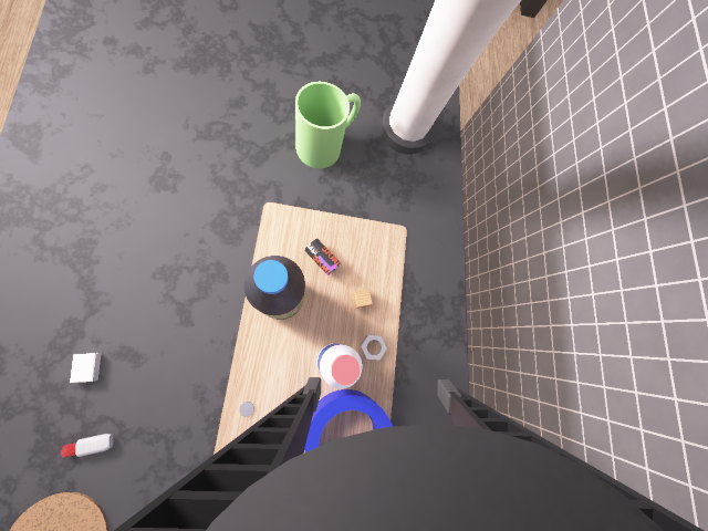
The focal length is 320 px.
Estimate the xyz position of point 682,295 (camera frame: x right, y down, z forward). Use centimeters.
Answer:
(49.2, 4.6, 47.3)

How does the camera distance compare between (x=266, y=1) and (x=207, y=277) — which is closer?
(x=207, y=277)

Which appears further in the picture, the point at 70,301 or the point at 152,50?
the point at 152,50

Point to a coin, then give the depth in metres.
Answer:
[247,408], 0.407 metres

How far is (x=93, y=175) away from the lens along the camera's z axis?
1.445 ft

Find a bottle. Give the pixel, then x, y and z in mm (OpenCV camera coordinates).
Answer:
(273, 283), at (-73, 17, 288)

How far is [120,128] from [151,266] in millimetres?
213

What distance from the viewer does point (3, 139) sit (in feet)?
1.413

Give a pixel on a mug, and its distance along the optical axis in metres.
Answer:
(324, 113), 0.473 metres

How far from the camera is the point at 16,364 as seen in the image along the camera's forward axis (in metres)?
0.379

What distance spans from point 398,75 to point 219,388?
22.89 inches

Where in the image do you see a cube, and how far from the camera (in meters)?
(362, 298), 0.441 meters

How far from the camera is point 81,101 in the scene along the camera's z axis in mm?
460

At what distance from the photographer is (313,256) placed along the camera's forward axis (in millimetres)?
445

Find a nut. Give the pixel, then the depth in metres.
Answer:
(379, 351), 0.440 metres

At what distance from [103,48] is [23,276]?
0.357m

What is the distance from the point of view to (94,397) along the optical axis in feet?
1.263

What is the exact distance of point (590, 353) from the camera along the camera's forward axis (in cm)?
61.4

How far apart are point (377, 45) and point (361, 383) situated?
0.577 meters

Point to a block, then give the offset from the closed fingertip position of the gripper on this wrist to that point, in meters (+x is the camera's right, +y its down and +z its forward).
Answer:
[85,367], offset (-0.334, 0.067, 0.233)

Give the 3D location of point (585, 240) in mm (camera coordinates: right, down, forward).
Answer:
(474, -51, 645)

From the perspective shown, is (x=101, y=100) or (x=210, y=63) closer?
(x=101, y=100)

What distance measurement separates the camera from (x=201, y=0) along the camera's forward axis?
53.0 centimetres
